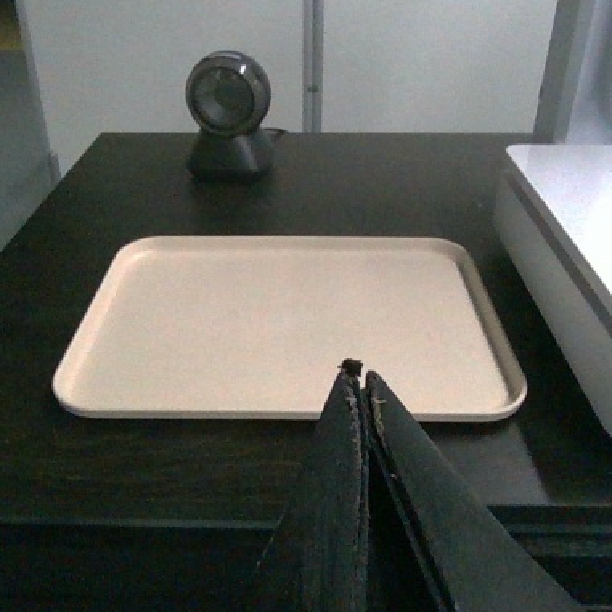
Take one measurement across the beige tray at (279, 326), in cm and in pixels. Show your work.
Actual size ~ 30.4 cm
Opposite edges: (81, 325), (502, 329)
Size in pixels = sqrt((502 - 81)**2 + (329 - 325)**2) = 421 px
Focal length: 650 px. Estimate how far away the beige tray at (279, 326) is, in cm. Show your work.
Distance from the camera = focal length * actual size / size in pixels = 650 * 30.4 / 421 = 46.9 cm
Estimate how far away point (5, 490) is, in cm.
36.0
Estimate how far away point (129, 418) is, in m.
0.403
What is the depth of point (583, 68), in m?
0.610
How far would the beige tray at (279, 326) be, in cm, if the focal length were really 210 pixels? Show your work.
Distance from the camera = focal length * actual size / size in pixels = 210 * 30.4 / 421 = 15.2 cm
